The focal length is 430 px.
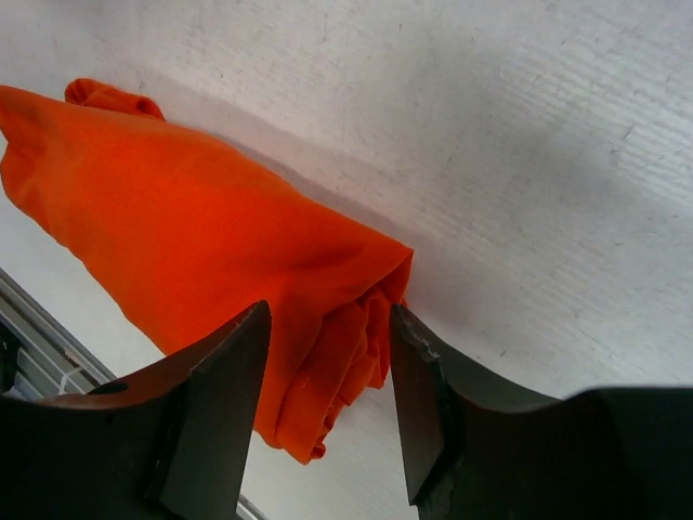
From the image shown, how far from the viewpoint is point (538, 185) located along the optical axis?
16.1 centimetres

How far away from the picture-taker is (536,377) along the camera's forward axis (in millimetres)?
179

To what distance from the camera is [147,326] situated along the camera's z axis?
19.1cm

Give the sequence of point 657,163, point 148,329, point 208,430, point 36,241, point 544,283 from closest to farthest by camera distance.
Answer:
point 208,430 < point 657,163 < point 544,283 < point 148,329 < point 36,241

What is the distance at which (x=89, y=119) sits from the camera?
18.0 centimetres

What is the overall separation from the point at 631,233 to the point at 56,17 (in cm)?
32.5

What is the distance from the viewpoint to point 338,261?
149mm

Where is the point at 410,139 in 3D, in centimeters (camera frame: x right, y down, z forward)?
(2.7, -5.3, 17.8)

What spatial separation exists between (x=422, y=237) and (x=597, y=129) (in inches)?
2.99

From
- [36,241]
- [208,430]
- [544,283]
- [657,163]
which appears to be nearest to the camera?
[208,430]

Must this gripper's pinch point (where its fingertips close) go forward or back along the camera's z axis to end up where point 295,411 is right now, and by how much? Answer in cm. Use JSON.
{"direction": "forward", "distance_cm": 2.0}

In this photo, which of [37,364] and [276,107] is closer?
[276,107]

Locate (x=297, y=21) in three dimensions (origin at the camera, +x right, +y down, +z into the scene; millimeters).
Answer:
(-22, -109, 187)

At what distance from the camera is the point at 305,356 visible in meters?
0.157

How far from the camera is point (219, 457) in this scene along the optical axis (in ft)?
0.299

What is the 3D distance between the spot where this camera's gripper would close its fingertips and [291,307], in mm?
15

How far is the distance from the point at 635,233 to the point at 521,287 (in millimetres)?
44

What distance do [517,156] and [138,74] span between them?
0.678 feet

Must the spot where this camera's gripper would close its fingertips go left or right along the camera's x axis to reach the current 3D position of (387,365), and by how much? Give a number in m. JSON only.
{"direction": "right", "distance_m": 0.024}

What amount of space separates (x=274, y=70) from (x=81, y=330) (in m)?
0.249

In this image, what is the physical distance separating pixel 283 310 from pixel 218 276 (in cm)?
2.9

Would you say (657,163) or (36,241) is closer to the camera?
(657,163)

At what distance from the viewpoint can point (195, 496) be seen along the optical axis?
3.10 inches

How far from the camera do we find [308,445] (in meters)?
0.173

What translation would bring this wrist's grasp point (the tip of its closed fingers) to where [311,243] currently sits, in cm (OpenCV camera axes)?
(-0.6, -2.5, 0.1)

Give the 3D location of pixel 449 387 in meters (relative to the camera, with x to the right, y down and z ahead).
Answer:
(0.019, 0.022, 0.078)

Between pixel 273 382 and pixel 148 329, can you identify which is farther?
pixel 148 329
